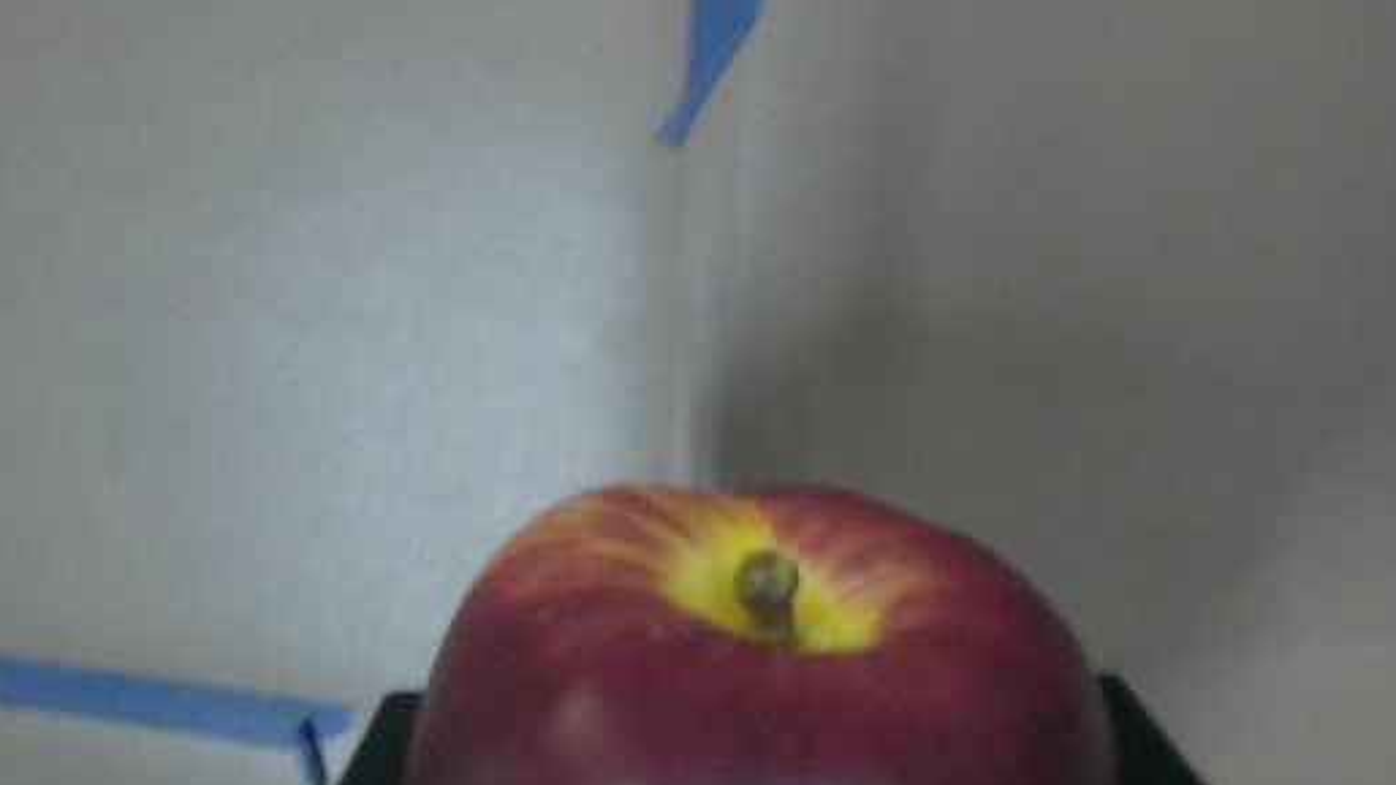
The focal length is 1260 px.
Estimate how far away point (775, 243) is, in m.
0.203
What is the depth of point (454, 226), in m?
0.213
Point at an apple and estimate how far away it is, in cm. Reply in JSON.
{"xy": [783, 710], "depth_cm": 12.0}
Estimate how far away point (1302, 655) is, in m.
0.199
